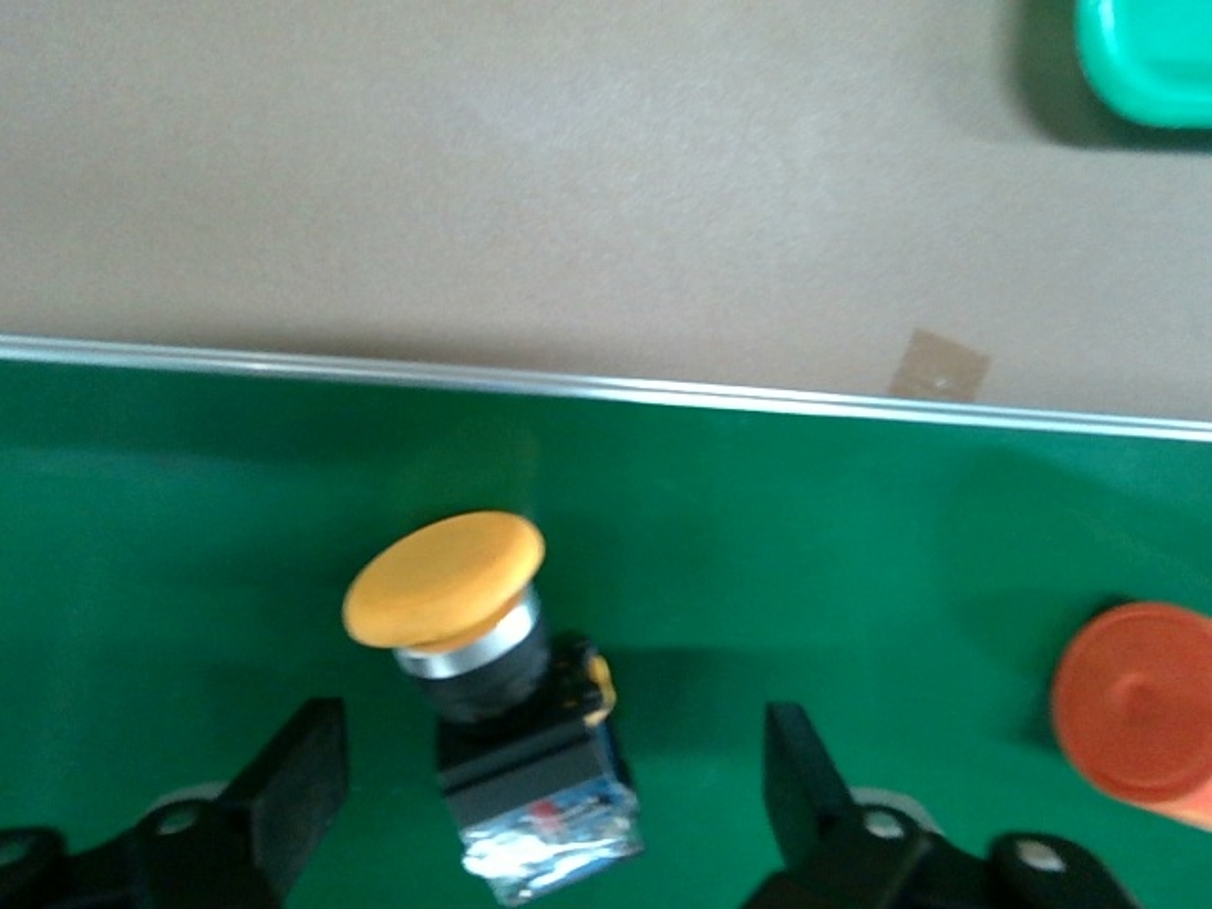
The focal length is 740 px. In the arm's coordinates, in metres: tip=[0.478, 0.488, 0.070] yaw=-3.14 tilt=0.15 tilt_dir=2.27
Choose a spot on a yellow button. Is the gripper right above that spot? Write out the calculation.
Yellow button: at (497, 712)
Spot straight below the gripper: (562, 724)
Offset right in the image ≈ -0.014 m
Offset up in the image ≈ 0.005 m
Image right, in the arm's axes = (cos(yaw), sin(yaw)) = (cos(-3.14), sin(-3.14)) = (-1.000, -0.002)
Image up, in the arm's axes = (-sin(yaw), cos(yaw)) = (0.002, -1.000)
Move = offset right × image right + offset up × image up = -0.014 × (-1.000, -0.002) + 0.005 × (0.002, -1.000) = (0.014, -0.005) m
Target = tip + move = (0.478, 0.488) + (0.014, -0.005) = (0.492, 0.483) m
Length of the move = √(0.014² + (-0.005)²) = 0.015 m
Lined up (within 0.02 m)? 0.015 < 0.02, so yes
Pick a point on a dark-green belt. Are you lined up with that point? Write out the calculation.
Dark-green belt: at (188, 550)
Spot straight below the gripper: (562, 724)
Offset right in the image ≈ -0.077 m
Offset up in the image ≈ 0.042 m
Image right, in the arm's axes = (cos(yaw), sin(yaw)) = (cos(-3.14), sin(-3.14)) = (-1.000, -0.002)
Image up, in the arm's axes = (-sin(yaw), cos(yaw)) = (0.002, -1.000)
Move = offset right × image right + offset up × image up = -0.077 × (-1.000, -0.002) + 0.042 × (0.002, -1.000) = (0.077, -0.042) m
Target = tip + move = (0.478, 0.488) + (0.077, -0.042) = (0.555, 0.446) m
Length of the move = √(0.077² + (-0.042)²) = 0.088 m
Lined up (within 0.02 m)? 0.088 ≥ 0.02, so no
